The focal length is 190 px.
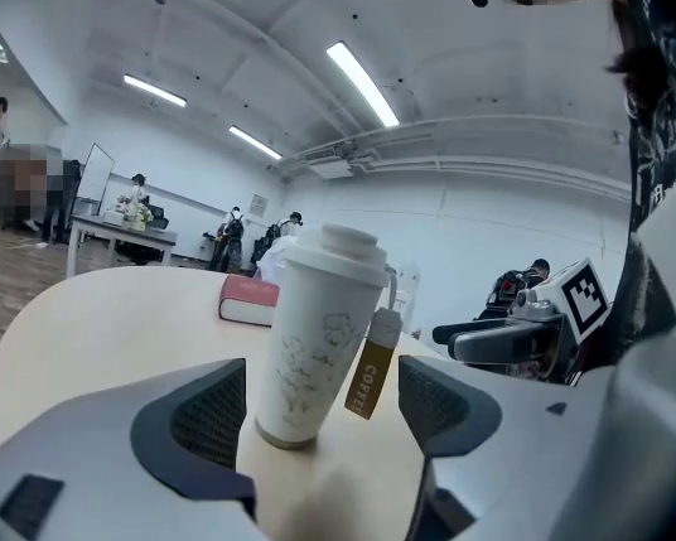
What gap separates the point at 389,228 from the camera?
11.062ft

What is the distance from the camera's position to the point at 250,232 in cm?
508.4

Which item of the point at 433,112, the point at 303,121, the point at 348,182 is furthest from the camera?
the point at 348,182

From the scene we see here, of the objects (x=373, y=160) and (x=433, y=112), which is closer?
(x=433, y=112)

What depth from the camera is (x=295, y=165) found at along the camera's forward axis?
4.655 meters

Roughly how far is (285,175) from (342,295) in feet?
20.679

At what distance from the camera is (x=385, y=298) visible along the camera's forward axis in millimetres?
3078

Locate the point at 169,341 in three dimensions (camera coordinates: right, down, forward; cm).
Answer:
(-24.7, 10.7, 21.3)

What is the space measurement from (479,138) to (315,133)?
315.0 centimetres

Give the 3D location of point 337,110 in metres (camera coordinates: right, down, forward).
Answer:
(0.034, -2.780, 2.724)

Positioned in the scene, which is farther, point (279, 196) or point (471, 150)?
point (279, 196)

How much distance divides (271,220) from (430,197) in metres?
4.429

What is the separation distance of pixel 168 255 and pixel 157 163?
391.7 cm

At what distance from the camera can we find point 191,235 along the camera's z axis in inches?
153.84

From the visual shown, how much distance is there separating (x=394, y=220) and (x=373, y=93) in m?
2.065

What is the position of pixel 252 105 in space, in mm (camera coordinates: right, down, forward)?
(-1649, -3333, 2861)

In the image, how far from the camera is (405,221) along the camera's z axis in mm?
3207

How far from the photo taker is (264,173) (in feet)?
16.154

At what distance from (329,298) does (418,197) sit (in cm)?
358.3

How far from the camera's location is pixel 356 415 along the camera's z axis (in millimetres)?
211

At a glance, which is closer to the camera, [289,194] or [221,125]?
[221,125]

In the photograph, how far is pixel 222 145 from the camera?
12.481ft

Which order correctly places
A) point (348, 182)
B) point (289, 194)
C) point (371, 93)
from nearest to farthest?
1. point (371, 93)
2. point (348, 182)
3. point (289, 194)
